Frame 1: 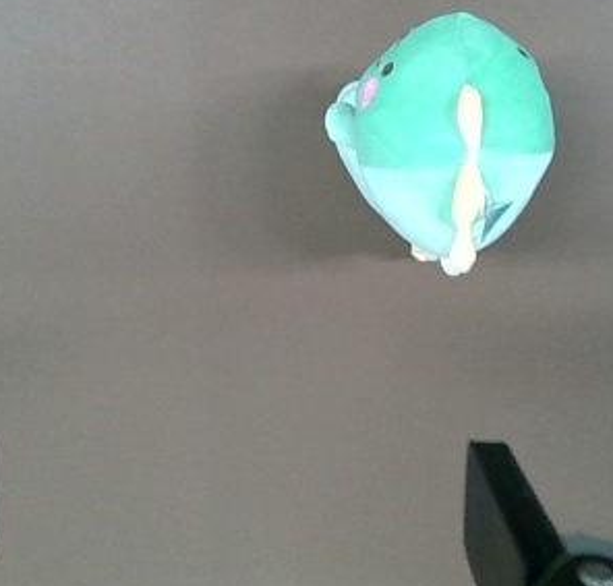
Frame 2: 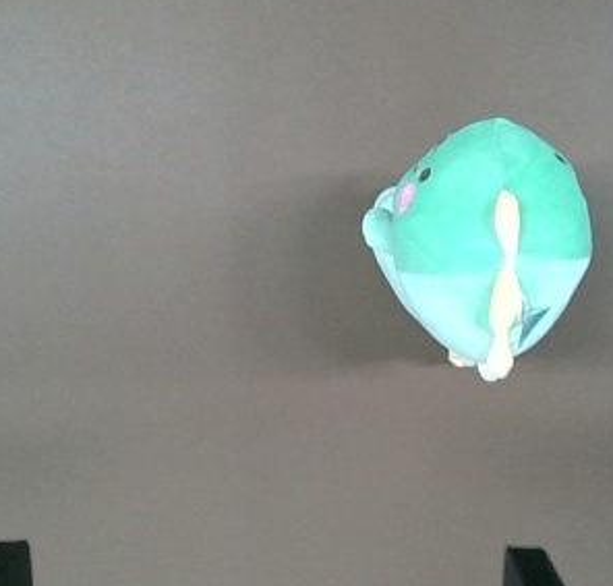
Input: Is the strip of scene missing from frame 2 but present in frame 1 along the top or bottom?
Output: Bottom.
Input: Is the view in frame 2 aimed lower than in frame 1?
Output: No.
